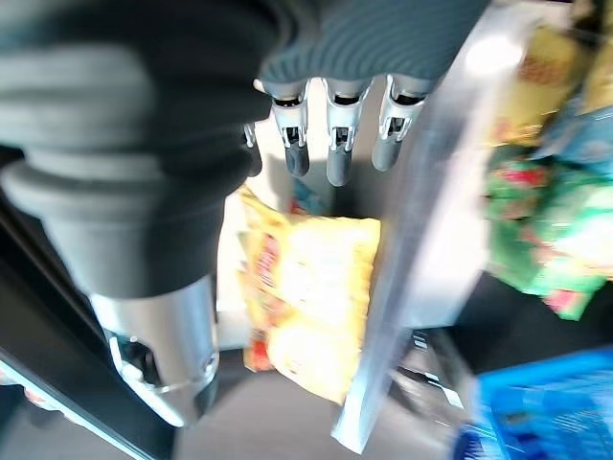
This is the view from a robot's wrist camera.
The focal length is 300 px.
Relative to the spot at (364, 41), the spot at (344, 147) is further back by 10.0cm.
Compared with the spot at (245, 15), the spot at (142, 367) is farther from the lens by 2.0cm.
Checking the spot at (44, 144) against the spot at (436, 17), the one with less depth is the spot at (44, 144).
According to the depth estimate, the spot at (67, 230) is 5.5cm from the camera.
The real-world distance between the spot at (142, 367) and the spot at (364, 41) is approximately 9.7cm.
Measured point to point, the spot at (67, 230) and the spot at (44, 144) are 1.5cm apart.
